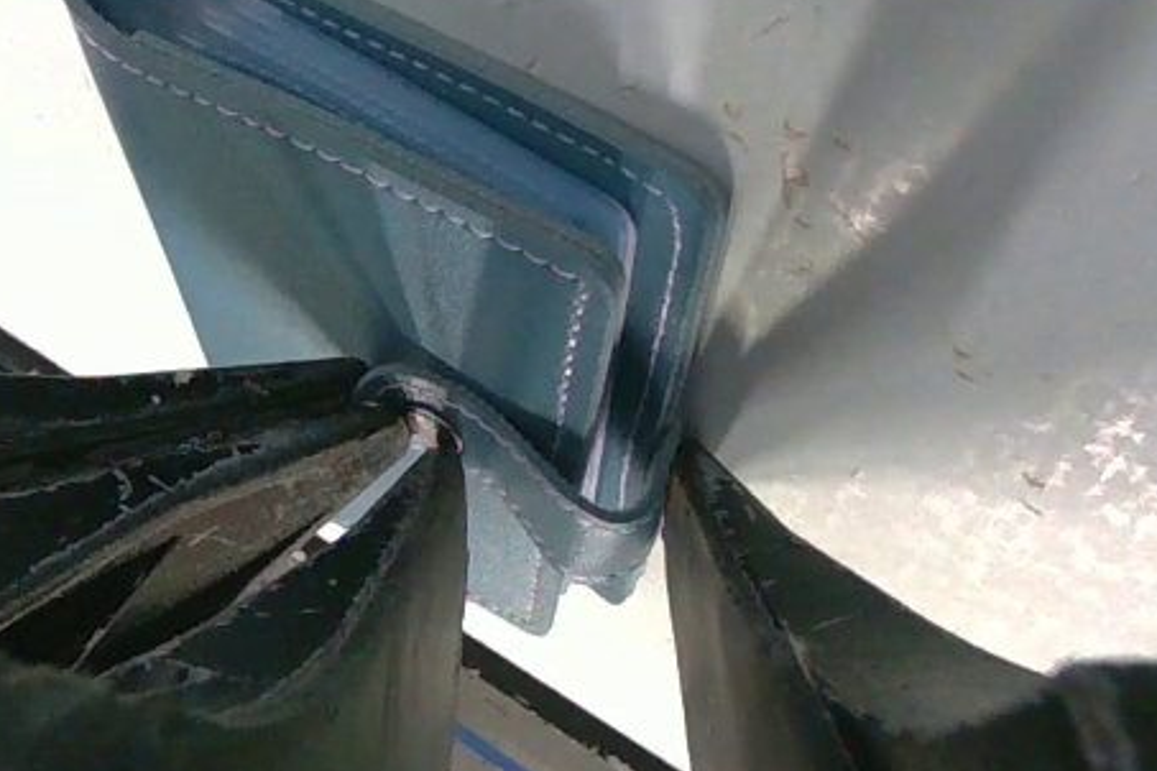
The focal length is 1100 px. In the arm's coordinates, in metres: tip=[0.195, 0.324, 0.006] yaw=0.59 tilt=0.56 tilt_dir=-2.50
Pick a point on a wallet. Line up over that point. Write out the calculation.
Wallet: at (417, 218)
Where the gripper would land: (569, 463)
Offset right in the image ≈ -0.011 m
Offset up in the image ≈ 0.050 m
Image right, in the arm's axes = (cos(yaw), sin(yaw)) = (cos(0.59), sin(0.59)) = (0.831, 0.556)
Image up, in the arm's axes = (-sin(yaw), cos(yaw)) = (-0.556, 0.831)
Move = offset right × image right + offset up × image up = -0.011 × (0.831, 0.556) + 0.050 × (-0.556, 0.831) = (-0.037, 0.035) m
Goal = tip + move = (0.195, 0.324) + (-0.037, 0.035) = (0.158, 0.359) m
Distance to move = √((-0.037)² + 0.035²) = 0.051 m
Lined up to begin with (within 0.02 m)? 0.051 ≥ 0.02, so no
